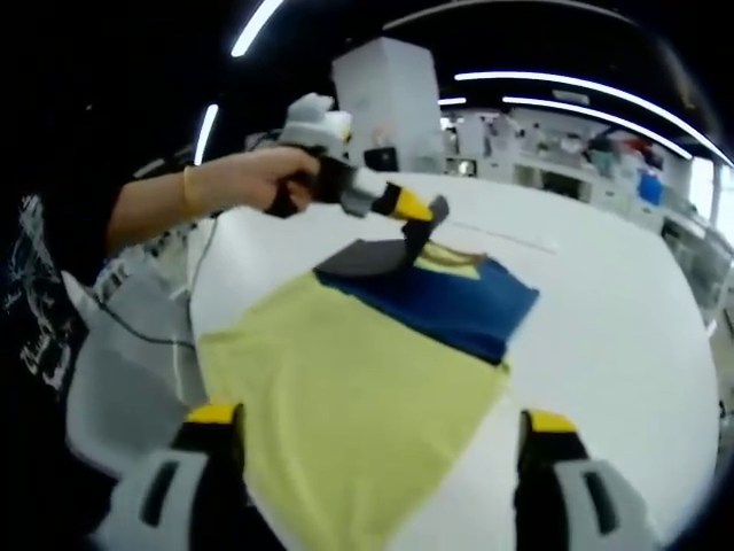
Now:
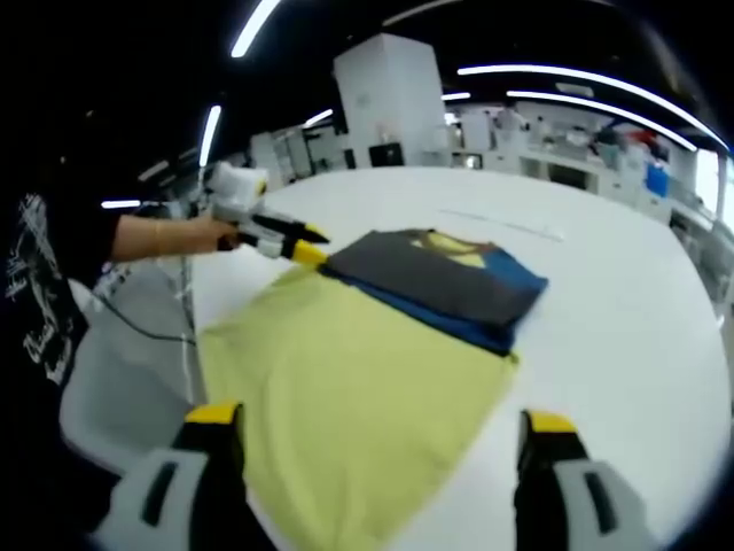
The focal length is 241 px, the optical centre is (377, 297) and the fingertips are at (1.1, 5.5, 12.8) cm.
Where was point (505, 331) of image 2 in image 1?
[497, 340]
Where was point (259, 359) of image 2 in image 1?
[261, 365]
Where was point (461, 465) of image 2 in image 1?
[457, 468]
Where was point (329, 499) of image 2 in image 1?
[335, 501]
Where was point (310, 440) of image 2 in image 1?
[314, 443]
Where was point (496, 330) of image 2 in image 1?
[488, 339]
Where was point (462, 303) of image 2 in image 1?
[456, 313]
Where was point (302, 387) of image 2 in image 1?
[305, 393]
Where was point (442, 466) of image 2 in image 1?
[439, 469]
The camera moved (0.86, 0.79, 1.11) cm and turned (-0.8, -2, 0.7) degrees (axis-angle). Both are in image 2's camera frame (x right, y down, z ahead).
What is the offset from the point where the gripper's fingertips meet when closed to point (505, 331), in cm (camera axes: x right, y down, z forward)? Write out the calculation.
Same point in image 1: (497, 340)
Lens distortion: too large to triangulate
Depth ≈ 20.9 cm
Right of the camera ≈ 12.4 cm
Down from the camera ≈ 3.3 cm
Offset = (right, down, depth) - fingertips = (12.4, 3.3, 20.9) - (1.1, 5.5, 12.8) = (11.3, -2.2, 8.1) cm
Is that point where the fingertips would close? no
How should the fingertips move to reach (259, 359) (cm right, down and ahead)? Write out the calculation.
Same point in image 1: (261, 365)
Lens distortion: large, but it has little effect on this depth
Without the rotation = (261, 365) rotated by (0.8, 2, -0.7) degrees = (272, 362)
Disparity in x = 272 - 259 = 13 px
Pixels from centre = 272 - 377 = -105 px
Depth = (focal length × move right - pixels from centre × move ahead) / disparity = (241 × 0.86 - (-105) × 1.11) / 13 = (207.26 - (-116.55)) / 13 = 323.81 / 13 = 24.9 cm
Right of the camera ≈ -13.6 cm
Down from the camera ≈ 7.2 cm
Offset = (right, down, depth) - fingertips = (-13.6, 7.2, 24.9) - (1.1, 5.5, 12.8) = (-14.7, 1.7, 12.1) cm
Is that point where the fingertips would close? no
